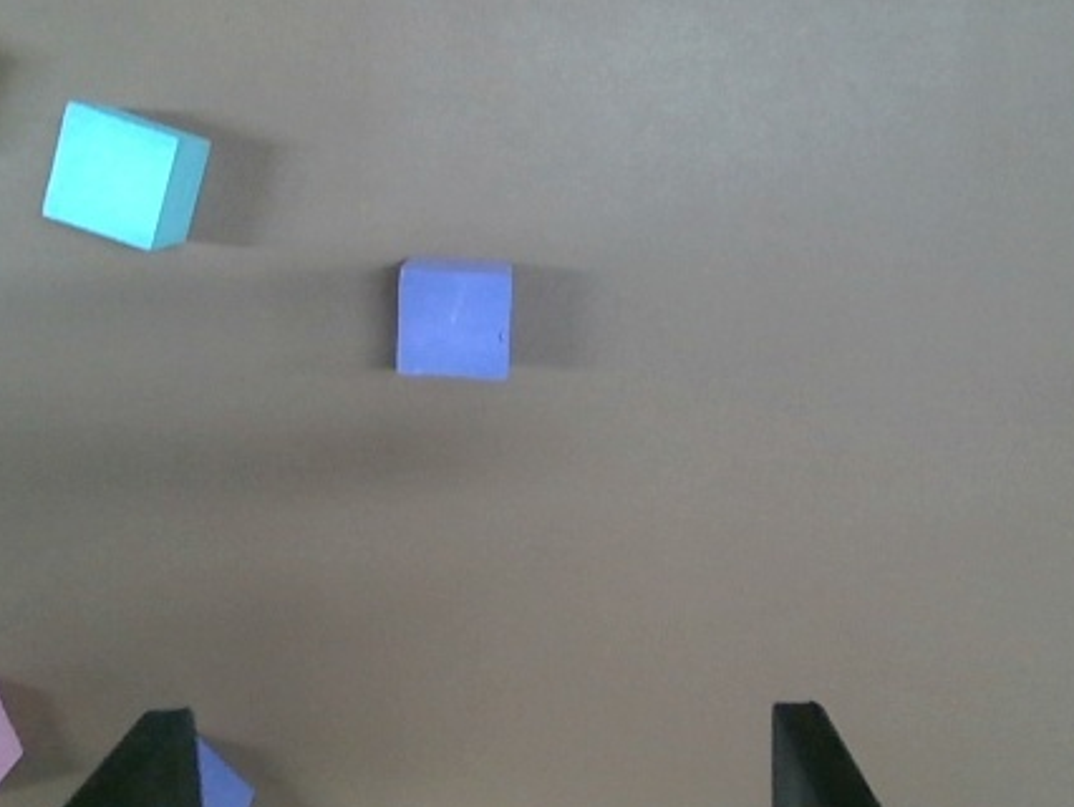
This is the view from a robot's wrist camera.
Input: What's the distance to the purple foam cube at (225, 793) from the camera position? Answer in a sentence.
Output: In camera coordinates, the purple foam cube at (225, 793) has a depth of 618 mm.
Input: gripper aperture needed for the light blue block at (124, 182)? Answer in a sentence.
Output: The estimated width of the light blue block at (124, 182) is 77 mm.
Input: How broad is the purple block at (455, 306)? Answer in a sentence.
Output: The width across the purple block at (455, 306) works out to 59 mm.
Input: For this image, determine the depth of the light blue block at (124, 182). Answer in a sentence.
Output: Measured from the camera, the light blue block at (124, 182) is 504 mm away.
